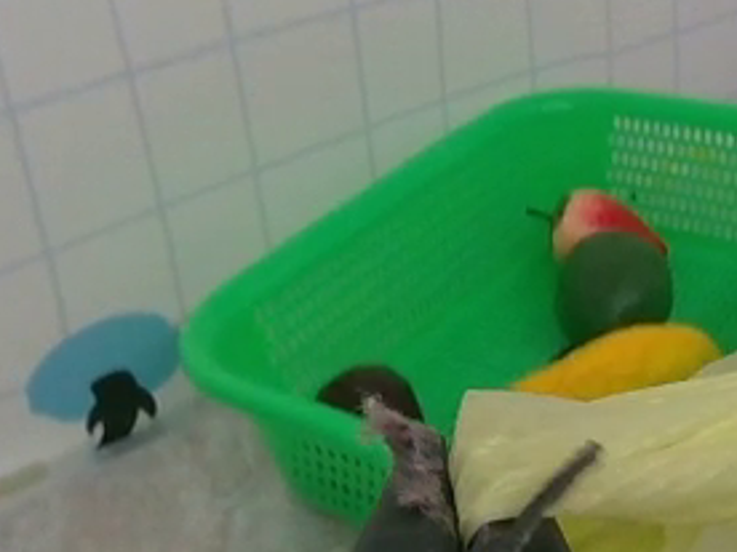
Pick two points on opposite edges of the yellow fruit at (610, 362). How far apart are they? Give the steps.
Physical size ≈ 10.6 cm
Edge pixels: (513, 385), (711, 340)
Size in pixels = √((711 − 513)² + (385 − 340)²) = 203 px
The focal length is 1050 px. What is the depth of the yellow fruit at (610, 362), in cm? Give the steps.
Depth = focal length × physical size / size in pixels = 1050 × 10.6 / 203 = 54.8 cm
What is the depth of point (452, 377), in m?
0.592
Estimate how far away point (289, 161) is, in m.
0.636
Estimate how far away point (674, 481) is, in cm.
8.5
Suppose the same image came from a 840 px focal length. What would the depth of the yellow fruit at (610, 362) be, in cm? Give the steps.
Depth = focal length × physical size / size in pixels = 840 × 10.6 / 203 = 43.9 cm
